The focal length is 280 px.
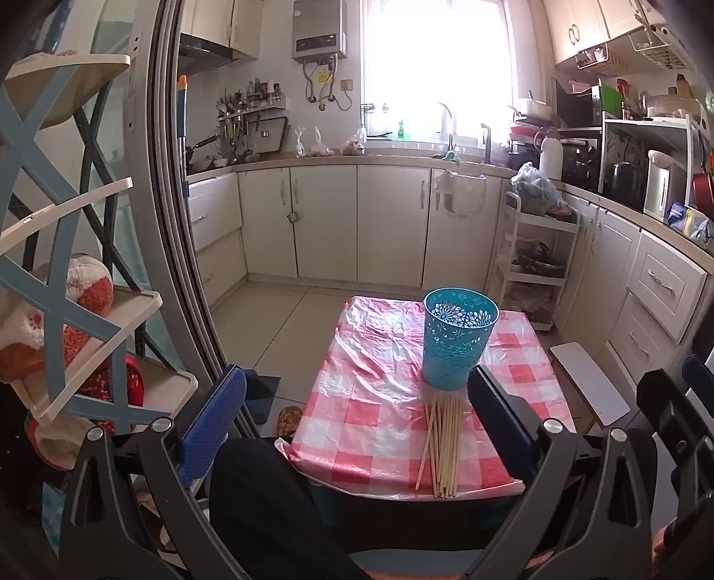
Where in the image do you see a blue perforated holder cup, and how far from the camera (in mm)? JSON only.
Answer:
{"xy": [458, 339], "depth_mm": 407}

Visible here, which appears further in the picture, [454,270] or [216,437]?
[454,270]

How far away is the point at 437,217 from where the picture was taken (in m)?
1.308

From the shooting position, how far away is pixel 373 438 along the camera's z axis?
38.6 centimetres

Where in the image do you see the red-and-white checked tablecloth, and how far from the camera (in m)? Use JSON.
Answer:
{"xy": [357, 402], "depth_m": 0.454}

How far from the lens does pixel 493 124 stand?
4.834ft

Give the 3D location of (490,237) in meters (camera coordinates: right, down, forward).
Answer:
(0.702, -0.273, 1.289)

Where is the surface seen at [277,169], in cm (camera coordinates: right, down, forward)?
(-41.9, -65.3, 135.1)

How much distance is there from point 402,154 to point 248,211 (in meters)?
1.046

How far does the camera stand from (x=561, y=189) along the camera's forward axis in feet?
3.509

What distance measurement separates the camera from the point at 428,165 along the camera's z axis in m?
1.199

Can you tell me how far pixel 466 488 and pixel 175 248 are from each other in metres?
0.584

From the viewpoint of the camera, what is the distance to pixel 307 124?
5.472 feet

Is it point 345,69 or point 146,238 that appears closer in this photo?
point 146,238

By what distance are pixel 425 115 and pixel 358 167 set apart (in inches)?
31.36

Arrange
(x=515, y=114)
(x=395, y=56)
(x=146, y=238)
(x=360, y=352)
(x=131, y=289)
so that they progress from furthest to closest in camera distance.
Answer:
(x=395, y=56) > (x=515, y=114) > (x=360, y=352) > (x=146, y=238) > (x=131, y=289)

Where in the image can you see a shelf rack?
(80, 312)

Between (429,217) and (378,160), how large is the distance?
14.95 inches

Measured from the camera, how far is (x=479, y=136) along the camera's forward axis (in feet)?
5.064

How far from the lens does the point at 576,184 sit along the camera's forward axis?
109.2cm
